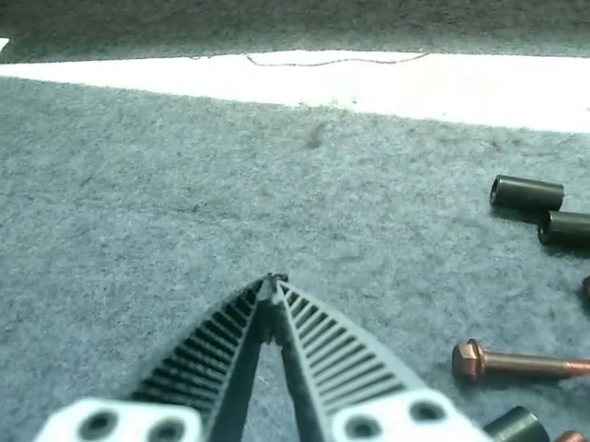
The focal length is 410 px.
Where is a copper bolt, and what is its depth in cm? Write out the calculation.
Location: (472, 361)
Opposite edges: (453, 359), (563, 359)
Size in pixels = 563 - 453 = 110 px
Physical size ≈ 4.9 cm
Distance from the camera = focal length * physical size / size in pixels = 410 * 4.9 / 110 = 18.3 cm
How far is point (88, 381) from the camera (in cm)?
21.6
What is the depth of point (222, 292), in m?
0.236
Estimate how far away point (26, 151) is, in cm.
32.5
